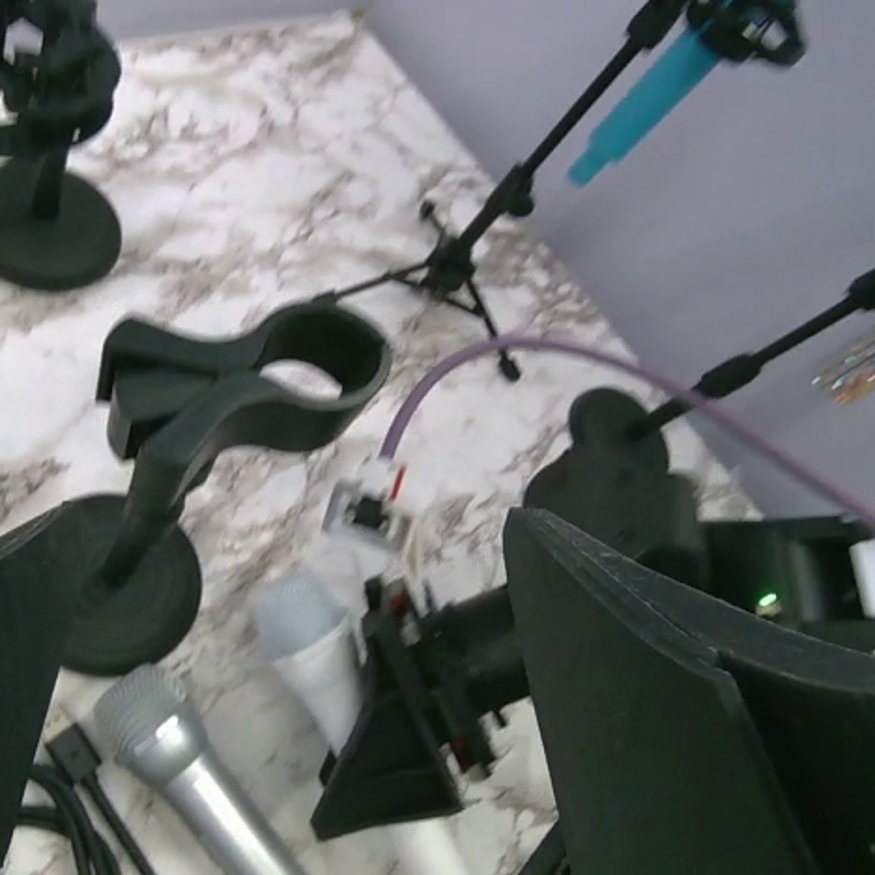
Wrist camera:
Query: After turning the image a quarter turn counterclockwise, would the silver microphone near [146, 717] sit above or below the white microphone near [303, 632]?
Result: Below
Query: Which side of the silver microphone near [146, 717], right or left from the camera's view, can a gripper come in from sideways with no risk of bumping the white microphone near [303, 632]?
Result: Left
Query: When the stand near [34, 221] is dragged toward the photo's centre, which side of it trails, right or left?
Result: Left
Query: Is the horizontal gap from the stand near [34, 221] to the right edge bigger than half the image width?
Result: Yes
